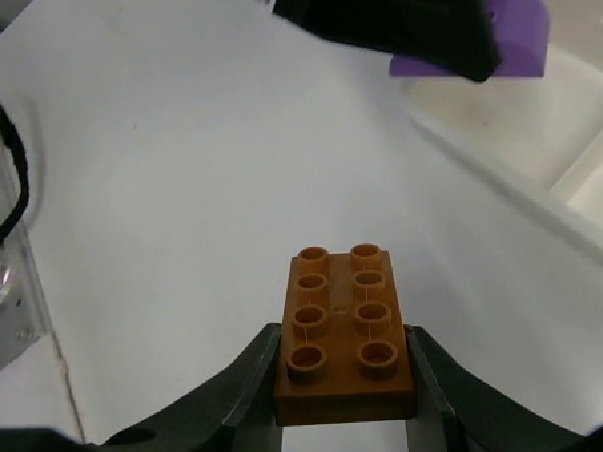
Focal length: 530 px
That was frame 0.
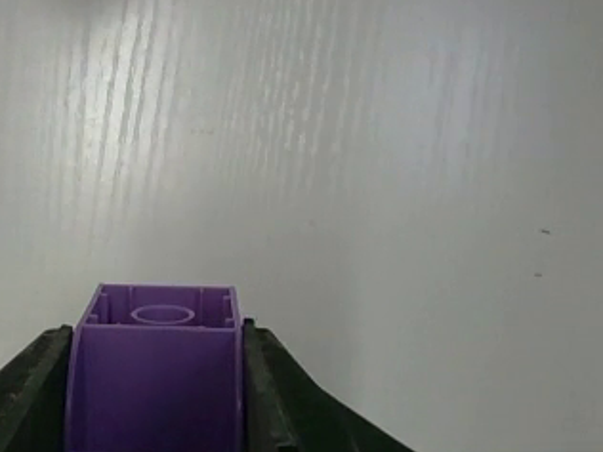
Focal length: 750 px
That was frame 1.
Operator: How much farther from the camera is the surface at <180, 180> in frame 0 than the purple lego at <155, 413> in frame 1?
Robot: 0.28 meters.
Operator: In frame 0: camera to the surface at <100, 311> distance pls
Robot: Approximately 0.42 meters.
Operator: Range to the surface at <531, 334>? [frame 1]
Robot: Approximately 0.24 meters.
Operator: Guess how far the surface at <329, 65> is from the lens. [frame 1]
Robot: Approximately 0.22 meters.
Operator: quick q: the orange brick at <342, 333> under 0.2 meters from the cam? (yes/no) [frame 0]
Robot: Yes.
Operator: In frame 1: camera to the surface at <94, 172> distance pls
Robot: Approximately 0.21 meters.
